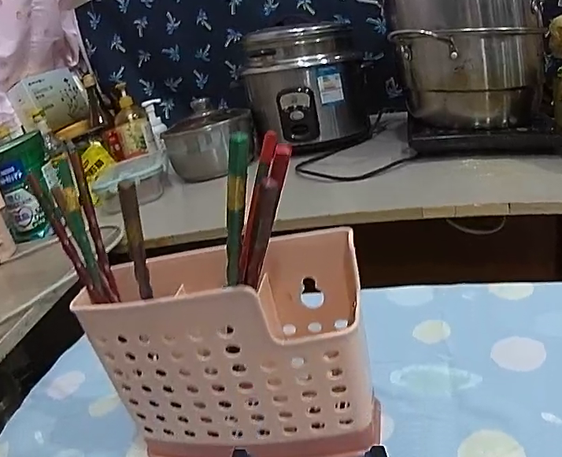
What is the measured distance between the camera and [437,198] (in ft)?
2.107

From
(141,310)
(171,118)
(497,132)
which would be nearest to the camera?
(141,310)

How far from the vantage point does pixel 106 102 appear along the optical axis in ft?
3.919

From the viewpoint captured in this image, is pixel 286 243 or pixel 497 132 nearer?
pixel 286 243

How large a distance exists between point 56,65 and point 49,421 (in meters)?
1.100

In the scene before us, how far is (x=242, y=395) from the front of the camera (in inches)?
11.76

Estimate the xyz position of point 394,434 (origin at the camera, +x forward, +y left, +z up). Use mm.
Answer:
(320, -82, -145)

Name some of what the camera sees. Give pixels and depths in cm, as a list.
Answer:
- steel steamer pot (461, 36): 70.6 cm
- pink perforated utensil holder (237, 359): 28.7 cm
- blue planet-print cloth (540, 445): 27.2 cm
- rice cooker (300, 83): 90.3 cm

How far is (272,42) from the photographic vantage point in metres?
0.900

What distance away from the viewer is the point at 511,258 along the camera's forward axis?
727mm

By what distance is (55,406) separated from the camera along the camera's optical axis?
0.449m

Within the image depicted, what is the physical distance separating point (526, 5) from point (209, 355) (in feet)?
2.482

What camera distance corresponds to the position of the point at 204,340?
0.285 meters

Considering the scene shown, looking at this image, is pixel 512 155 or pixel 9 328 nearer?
pixel 9 328

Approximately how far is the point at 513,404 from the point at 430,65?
61.0 cm

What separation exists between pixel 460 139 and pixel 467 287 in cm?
38.4

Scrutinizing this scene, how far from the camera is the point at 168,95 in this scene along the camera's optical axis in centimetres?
131.7

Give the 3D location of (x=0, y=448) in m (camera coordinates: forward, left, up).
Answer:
(0.401, 0.293, -0.205)
